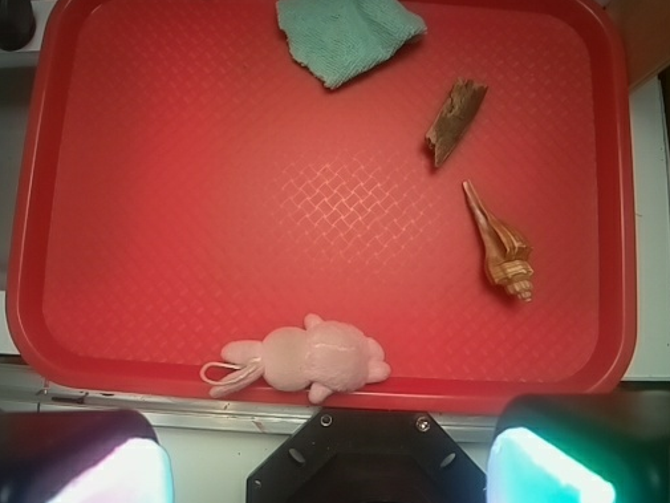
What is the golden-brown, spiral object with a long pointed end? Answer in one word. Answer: Shell
How far is the red tray at (178,187) from where the picture was taken? (in mm) Answer: Around 298mm.
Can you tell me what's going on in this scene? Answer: A red tray with a woven-looking texture is seen from above, holding a teal cloth, a rough brown piece that looks like wood or bark, a spiral shell and a pale pink soft toy. The dark parts of a gripper show along the bottom edge, with bright glowing patches on either side. Nothing is being held at the moment.
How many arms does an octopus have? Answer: An octopus has eight arms.
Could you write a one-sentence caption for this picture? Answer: A few small odds and ends rest on a bright red tray.
